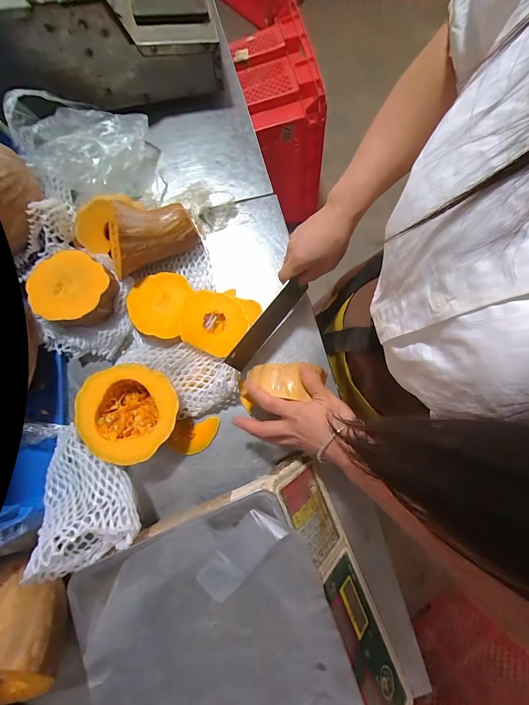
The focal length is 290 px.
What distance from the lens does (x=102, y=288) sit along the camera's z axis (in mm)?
424

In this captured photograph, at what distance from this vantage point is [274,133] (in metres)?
0.94

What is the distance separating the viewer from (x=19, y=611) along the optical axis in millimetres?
326

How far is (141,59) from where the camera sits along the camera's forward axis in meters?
0.49

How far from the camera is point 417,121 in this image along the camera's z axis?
0.959 ft

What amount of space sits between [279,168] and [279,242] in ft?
2.56

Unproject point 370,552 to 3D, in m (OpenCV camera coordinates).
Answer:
(0.158, 0.296, 0.442)

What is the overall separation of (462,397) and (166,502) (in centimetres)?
43.9

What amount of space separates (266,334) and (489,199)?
0.36m

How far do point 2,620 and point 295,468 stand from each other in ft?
1.15

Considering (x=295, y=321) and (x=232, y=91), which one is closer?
(x=295, y=321)

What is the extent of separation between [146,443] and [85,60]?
67.1cm

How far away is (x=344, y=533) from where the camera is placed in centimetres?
41.9

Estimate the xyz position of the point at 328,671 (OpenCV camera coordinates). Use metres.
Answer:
(0.066, 0.330, 0.315)

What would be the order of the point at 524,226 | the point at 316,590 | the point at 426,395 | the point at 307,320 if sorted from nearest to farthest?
the point at 524,226
the point at 426,395
the point at 316,590
the point at 307,320

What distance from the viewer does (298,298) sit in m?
0.49

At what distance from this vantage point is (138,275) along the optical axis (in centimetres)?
50.1

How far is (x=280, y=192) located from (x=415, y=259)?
3.889 feet

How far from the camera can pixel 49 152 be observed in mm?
457

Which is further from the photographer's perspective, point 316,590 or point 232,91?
point 232,91

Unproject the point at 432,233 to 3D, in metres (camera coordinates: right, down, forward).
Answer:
(0.107, -0.077, 0.179)

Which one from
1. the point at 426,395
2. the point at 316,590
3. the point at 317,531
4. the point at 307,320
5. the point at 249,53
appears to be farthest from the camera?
the point at 249,53
